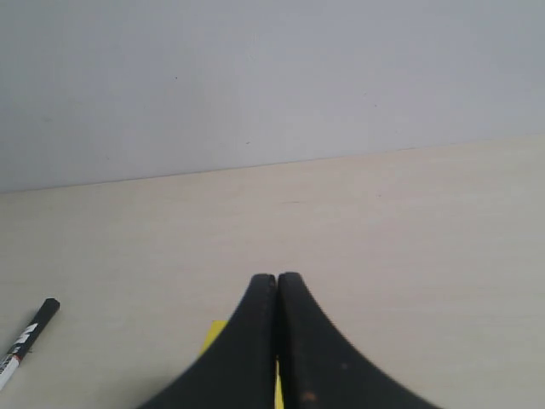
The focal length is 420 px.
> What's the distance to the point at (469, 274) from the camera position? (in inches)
~15.3 inches.
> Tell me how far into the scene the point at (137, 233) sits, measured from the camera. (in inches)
~21.4 inches.
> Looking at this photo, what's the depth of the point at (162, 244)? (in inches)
~20.1 inches.
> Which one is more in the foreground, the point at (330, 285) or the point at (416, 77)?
The point at (330, 285).
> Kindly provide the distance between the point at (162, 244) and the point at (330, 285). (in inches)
~8.7 inches.
